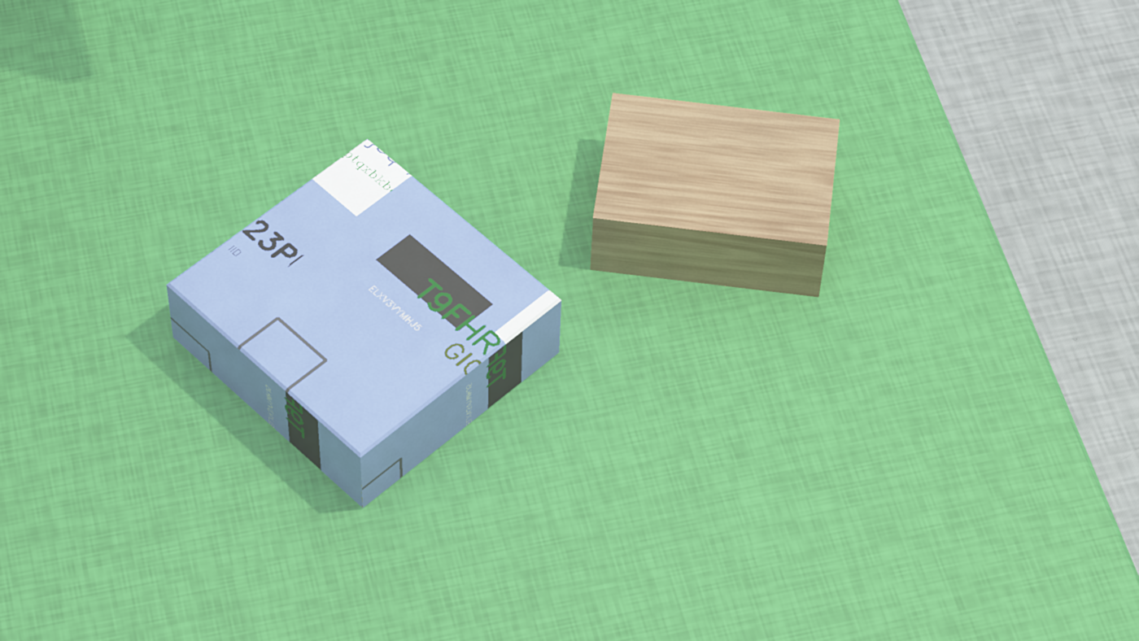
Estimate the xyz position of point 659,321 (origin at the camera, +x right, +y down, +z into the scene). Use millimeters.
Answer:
(28, 0, 981)

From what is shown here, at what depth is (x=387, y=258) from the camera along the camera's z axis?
956 millimetres

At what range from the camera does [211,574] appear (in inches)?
36.33

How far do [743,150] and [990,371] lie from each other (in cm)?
10.3

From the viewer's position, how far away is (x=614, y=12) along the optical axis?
3.462 feet

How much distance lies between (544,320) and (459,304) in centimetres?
2.6

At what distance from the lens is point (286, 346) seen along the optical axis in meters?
0.94

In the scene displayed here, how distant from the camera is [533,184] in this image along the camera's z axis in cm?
101.1

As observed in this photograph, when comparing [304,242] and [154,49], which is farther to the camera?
[154,49]

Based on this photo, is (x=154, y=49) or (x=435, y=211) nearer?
(x=435, y=211)

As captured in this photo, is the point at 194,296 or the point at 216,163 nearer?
the point at 194,296

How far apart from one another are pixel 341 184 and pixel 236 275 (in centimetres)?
4.7

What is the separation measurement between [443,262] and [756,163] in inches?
4.14

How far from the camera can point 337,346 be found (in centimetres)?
93.7

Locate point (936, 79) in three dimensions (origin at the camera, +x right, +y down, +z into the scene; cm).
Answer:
(23.6, -15.5, 203.2)

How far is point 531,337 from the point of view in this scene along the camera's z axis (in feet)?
3.12

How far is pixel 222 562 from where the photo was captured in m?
0.93
